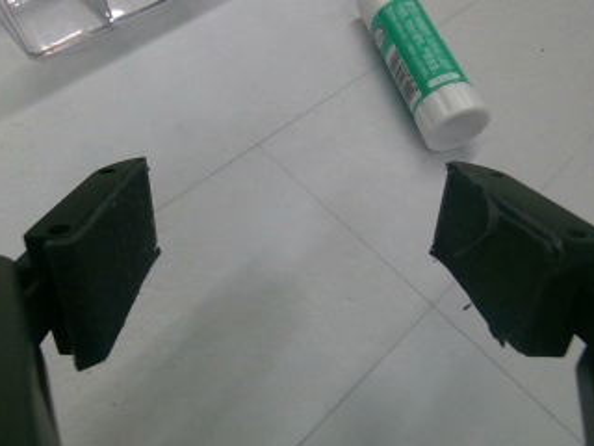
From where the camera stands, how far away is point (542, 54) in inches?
8.41

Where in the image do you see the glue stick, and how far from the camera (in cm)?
(422, 64), 16.9 cm

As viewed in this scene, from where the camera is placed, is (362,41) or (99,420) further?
(362,41)

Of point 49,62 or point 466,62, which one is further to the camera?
point 466,62

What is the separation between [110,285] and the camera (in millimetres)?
81

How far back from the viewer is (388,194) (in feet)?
0.530

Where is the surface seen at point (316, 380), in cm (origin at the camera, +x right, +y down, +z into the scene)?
(0.6, 4.8, 12.3)

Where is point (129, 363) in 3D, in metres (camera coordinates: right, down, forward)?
(-0.052, 0.043, 0.121)

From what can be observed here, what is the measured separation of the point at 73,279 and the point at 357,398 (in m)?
0.089

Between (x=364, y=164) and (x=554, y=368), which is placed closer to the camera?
(x=554, y=368)

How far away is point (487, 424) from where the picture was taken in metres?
0.123

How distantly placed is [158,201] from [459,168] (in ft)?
0.347

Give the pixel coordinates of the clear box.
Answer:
(71, 19)

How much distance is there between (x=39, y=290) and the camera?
2.76 inches

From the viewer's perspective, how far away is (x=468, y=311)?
5.49 inches

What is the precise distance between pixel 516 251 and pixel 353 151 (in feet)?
0.323

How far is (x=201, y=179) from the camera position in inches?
6.23

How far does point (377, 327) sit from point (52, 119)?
6.21 inches

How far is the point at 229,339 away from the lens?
127 millimetres
